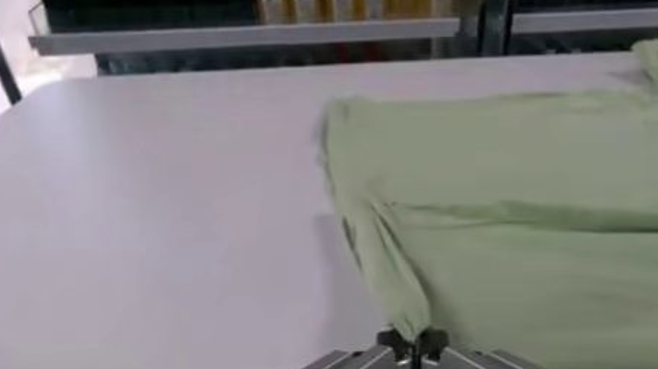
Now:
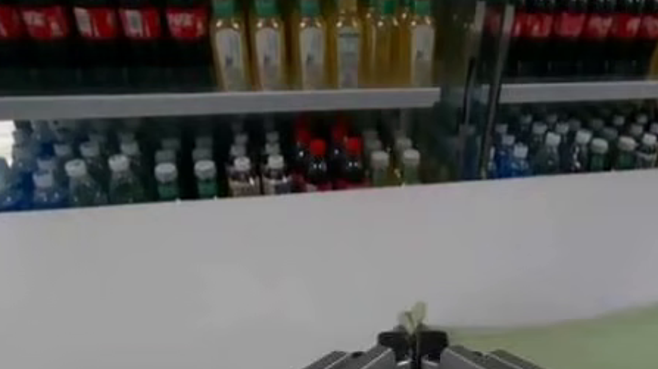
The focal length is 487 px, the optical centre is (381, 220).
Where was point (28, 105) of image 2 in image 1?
[110, 39]
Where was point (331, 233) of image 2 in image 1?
[327, 86]
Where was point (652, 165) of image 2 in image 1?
out of view
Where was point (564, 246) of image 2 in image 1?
[512, 94]
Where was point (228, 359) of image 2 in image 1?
[241, 142]
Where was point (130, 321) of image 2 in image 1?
[178, 126]
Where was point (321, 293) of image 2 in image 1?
[312, 115]
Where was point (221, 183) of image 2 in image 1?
hidden
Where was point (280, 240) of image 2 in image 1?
[288, 90]
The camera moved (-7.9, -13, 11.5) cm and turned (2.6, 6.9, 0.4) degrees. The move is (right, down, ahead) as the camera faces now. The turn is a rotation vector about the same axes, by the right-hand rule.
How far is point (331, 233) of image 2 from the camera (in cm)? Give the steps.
Same point in image 1: (327, 86)
Lens distortion: small
Without the rotation = (327, 86) rotated by (-2.6, -6.9, -0.4) degrees = (267, 108)
Shift in y = 108 − 233 = -125 px
Pixels from centre = 108 − 220 = -112 px
Depth = (focal length × move down − pixels from centre × move ahead) ÷ shift = (487 × (-13) − (-112) × 11.5) ÷ (-125) = (-6331 − (-1288)) ÷ (-125) = -5043 ÷ (-125) = 40.3 cm
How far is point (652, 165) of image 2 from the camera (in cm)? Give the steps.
Same point in image 1: out of view, so can't triangulate
Estimated depth ≈ 119.9 cm
